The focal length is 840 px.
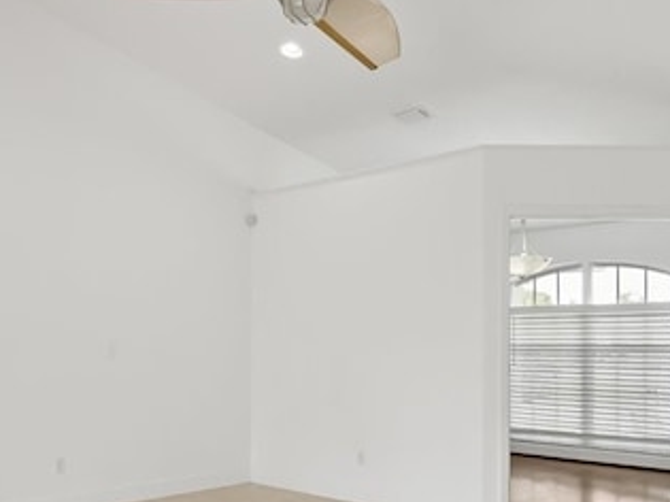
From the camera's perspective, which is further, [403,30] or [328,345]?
[328,345]

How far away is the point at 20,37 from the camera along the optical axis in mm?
5828

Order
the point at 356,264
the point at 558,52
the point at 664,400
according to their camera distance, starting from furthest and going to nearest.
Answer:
the point at 664,400 → the point at 356,264 → the point at 558,52

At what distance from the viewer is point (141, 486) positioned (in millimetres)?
6345

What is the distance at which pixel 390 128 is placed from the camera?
6.79 m

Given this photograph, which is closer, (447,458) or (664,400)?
(447,458)

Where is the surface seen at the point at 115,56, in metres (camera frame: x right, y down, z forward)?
(-1.65, -1.46, 6.34)

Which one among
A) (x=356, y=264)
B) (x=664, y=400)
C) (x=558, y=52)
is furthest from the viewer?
(x=664, y=400)

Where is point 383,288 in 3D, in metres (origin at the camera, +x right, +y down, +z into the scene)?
(0.37, 0.28, 6.27)

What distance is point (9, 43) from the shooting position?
227 inches

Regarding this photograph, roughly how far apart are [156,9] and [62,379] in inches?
104

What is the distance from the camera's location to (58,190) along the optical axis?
600 centimetres

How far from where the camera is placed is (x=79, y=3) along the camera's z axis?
5.76m

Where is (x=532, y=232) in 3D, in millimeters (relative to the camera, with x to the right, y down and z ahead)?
(2239, -200, 9481)

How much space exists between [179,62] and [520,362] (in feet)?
16.9

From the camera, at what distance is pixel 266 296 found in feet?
23.5

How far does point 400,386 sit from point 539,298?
3.78 meters

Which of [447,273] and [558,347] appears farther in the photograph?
[558,347]

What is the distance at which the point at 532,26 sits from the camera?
5.09 metres

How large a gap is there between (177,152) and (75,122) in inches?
36.2

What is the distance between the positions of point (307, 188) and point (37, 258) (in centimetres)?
220

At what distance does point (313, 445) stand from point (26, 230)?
9.00 ft

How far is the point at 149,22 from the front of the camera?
5.85m
